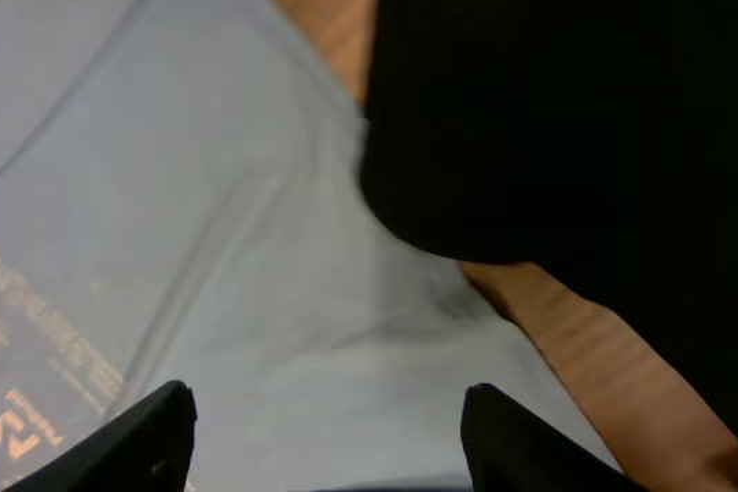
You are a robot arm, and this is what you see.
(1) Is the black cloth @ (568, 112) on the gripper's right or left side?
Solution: right
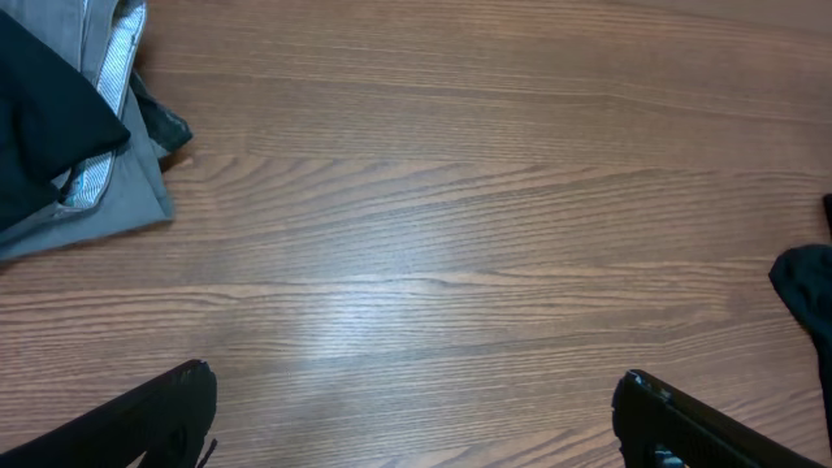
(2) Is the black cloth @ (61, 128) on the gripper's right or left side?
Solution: left
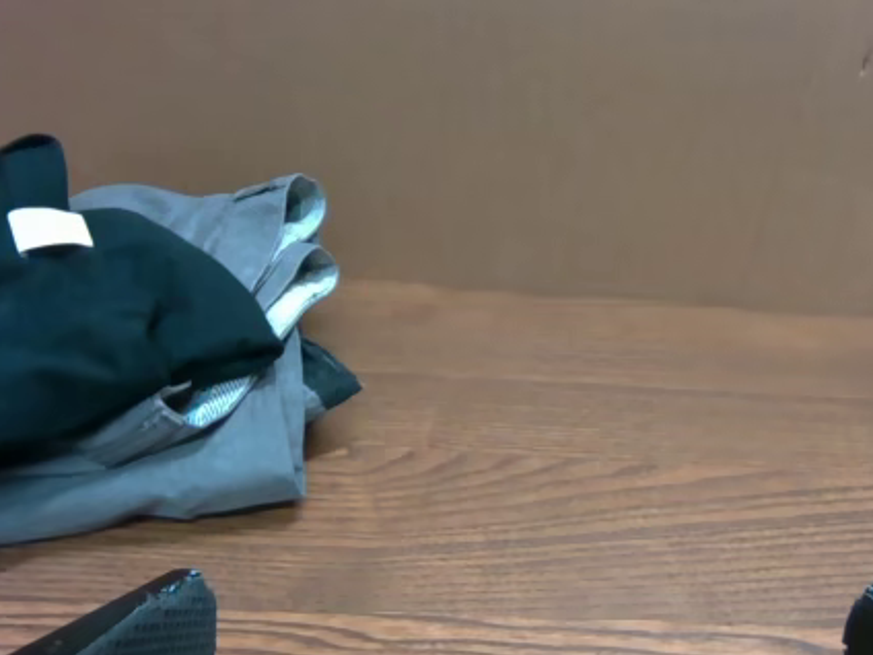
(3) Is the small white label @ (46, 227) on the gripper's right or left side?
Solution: left
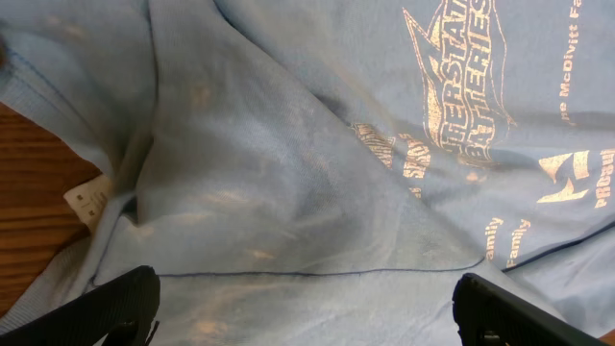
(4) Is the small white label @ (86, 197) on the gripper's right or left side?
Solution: left
